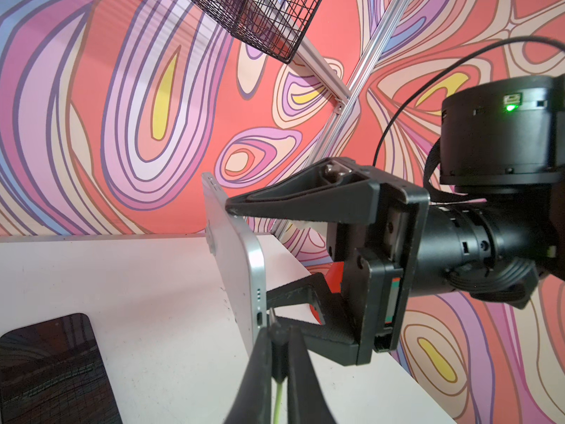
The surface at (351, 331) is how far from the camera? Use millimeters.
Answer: About 154mm from the camera.
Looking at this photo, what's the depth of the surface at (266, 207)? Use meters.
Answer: Estimated at 0.125m.
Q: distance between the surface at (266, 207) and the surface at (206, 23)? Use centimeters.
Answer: My estimate is 40.8cm.
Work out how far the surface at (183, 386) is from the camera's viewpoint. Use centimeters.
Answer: It's about 28.0cm away.
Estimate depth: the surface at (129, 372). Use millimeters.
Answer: 263mm or so.
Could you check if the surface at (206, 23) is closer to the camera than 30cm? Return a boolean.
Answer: False
